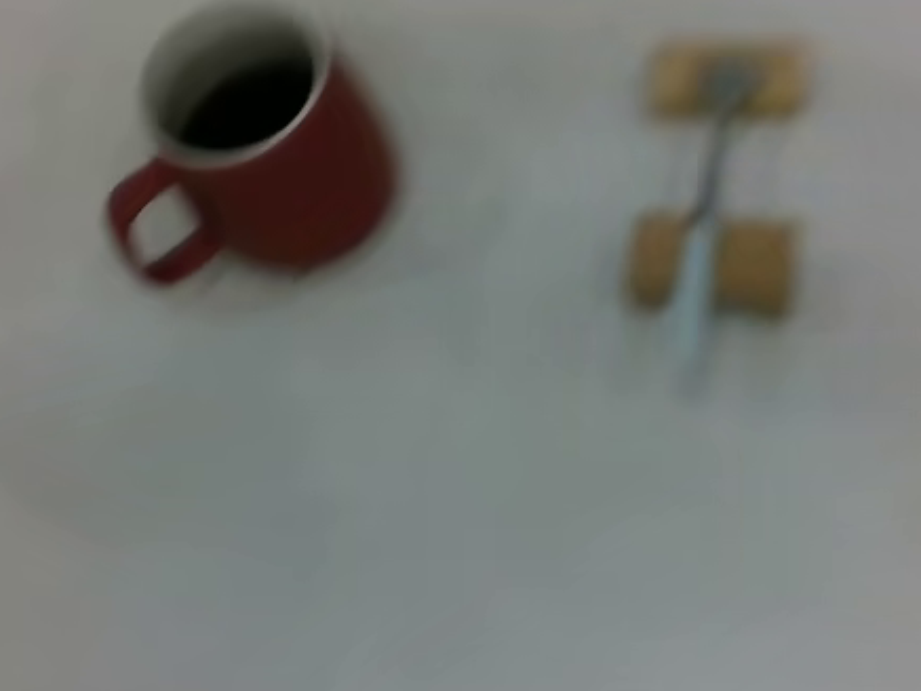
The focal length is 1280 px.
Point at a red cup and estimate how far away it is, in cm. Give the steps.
Position in the image: (289, 190)
Endpoints: (233, 4), (257, 262)
Size in pixels = √((257 − 233)² + (262 − 4)²) = 259 px
Physical size ≈ 10.2 cm
Depth = focal length × physical size / size in pixels = 1280 × 10.2 / 259 = 50.4 cm
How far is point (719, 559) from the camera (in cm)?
46.4
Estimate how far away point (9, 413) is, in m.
0.558
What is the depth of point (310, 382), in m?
0.530
